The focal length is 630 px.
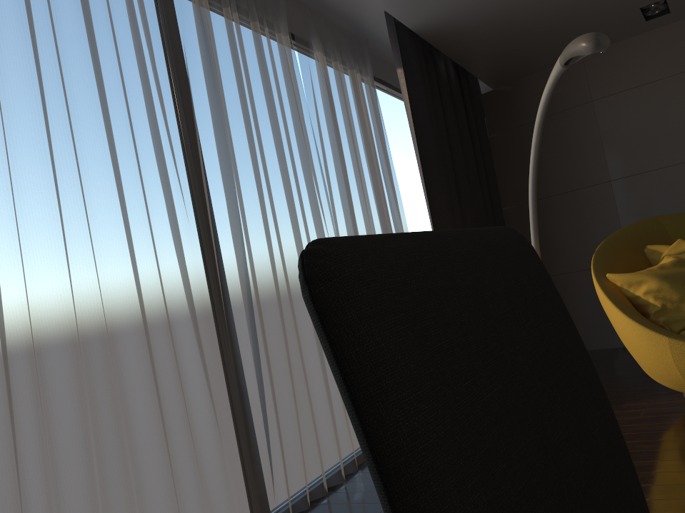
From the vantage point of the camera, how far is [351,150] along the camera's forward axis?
13.1ft

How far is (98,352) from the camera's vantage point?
2110mm

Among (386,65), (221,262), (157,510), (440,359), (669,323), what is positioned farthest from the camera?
(386,65)

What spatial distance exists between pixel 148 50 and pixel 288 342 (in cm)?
142

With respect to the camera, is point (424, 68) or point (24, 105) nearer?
point (24, 105)

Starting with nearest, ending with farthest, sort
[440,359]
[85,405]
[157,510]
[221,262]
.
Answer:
[440,359] → [85,405] → [157,510] → [221,262]

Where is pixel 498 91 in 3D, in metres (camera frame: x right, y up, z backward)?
(1.45, 1.53, -5.68)

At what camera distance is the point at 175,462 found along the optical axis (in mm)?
2325

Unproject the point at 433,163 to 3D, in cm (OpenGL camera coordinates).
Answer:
(62, 64, -422)

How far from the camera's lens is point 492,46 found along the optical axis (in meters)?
4.56

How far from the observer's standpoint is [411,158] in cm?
519

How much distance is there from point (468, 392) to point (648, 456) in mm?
2592

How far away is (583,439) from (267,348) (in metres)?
2.43

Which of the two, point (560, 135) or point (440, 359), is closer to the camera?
point (440, 359)

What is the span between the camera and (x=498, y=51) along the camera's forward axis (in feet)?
15.3

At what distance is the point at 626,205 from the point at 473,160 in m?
1.32

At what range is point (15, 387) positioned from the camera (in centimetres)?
188

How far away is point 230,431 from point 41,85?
1.42m

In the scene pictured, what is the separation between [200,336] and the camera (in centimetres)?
246

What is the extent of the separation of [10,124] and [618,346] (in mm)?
4709

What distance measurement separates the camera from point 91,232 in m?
2.23

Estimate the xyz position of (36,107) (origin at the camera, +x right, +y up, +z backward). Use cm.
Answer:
(-95, 47, -205)

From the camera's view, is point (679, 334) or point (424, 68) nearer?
point (679, 334)
